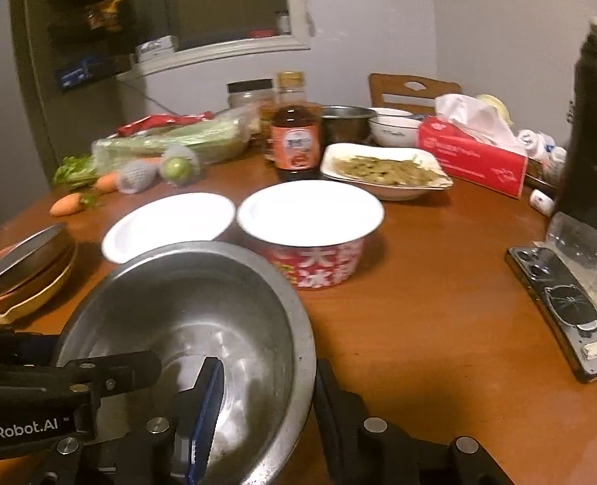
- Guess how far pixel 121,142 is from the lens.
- 455 mm
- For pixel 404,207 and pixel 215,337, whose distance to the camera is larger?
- pixel 404,207
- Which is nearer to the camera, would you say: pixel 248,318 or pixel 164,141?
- pixel 248,318
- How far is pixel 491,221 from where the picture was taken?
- 320 mm
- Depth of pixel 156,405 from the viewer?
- 136 mm
